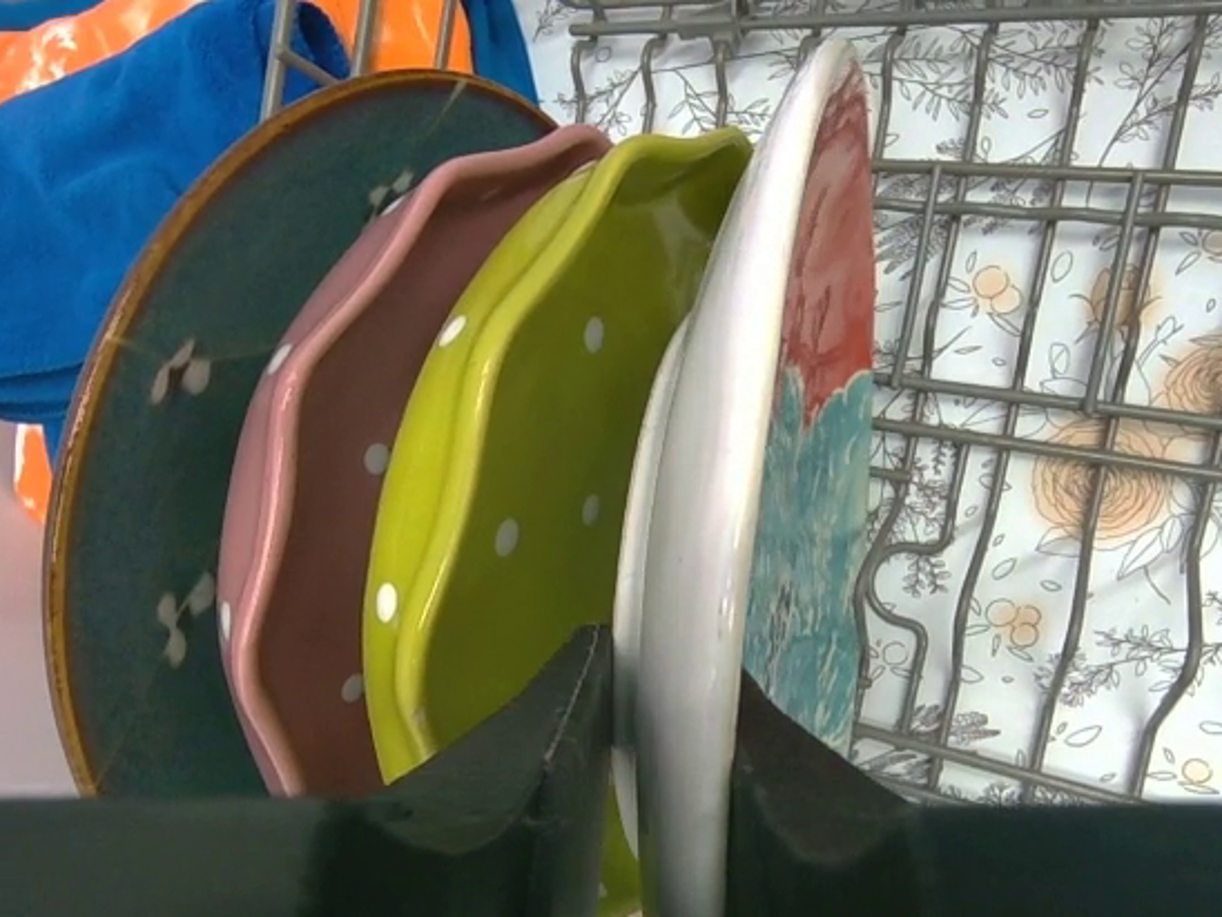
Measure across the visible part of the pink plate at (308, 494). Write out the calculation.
Actual span ≈ 11.9 cm
Edges: (256, 759), (473, 154)
Apparent span = √((473 - 256)² + (759 - 154)²) = 643 px
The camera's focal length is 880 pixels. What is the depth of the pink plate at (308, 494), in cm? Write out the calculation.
Distance = focal length · actual span / apparent span = 880 · 11.9 / 643 = 16.3 cm
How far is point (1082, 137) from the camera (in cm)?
26.9
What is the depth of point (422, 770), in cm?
8.6
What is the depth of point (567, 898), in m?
0.08
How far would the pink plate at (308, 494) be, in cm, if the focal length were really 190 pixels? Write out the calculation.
Distance = focal length · actual span / apparent span = 190 · 11.9 / 643 = 3.5 cm
